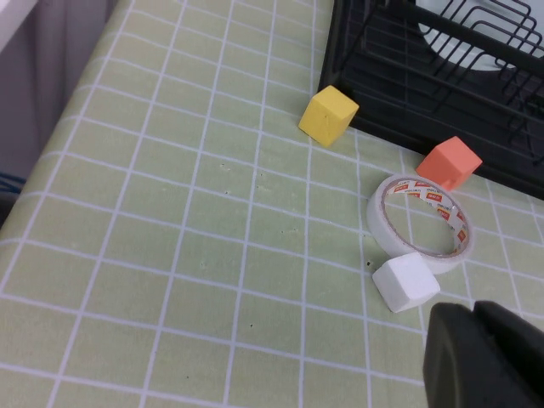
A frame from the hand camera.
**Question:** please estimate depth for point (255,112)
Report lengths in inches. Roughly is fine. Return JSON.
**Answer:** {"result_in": 19}

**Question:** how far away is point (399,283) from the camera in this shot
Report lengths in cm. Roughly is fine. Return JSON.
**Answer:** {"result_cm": 38}

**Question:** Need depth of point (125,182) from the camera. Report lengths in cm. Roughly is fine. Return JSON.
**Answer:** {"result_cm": 39}

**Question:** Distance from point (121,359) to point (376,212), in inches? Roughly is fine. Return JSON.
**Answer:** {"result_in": 9}

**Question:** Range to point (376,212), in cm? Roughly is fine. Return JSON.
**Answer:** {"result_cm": 44}

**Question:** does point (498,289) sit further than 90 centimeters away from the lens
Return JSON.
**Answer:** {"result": false}

